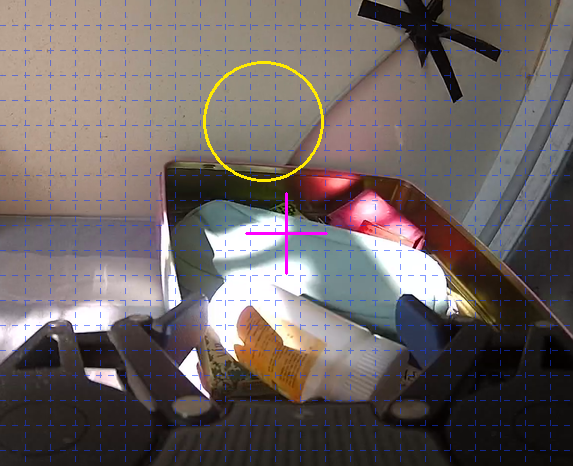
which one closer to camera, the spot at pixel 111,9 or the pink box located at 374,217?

The spot at pixel 111,9, I think.

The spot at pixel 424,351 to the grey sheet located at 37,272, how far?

roughly 0.286m

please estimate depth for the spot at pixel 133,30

Depth: 0.249m.

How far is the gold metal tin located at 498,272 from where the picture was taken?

The camera is 0.327m from the gold metal tin located at 498,272.

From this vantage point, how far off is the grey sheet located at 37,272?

Its depth is about 0.252m.

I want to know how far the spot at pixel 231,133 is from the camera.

About 0.344m.

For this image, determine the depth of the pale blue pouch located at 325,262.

Approximately 0.283m.

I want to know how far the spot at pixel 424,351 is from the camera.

It's 0.110m away.

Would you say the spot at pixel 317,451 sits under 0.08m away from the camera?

Yes

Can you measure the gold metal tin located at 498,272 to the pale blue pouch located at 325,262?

Roughly 0.189m in a straight line.

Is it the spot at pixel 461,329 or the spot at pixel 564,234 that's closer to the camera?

The spot at pixel 461,329 sits closer.

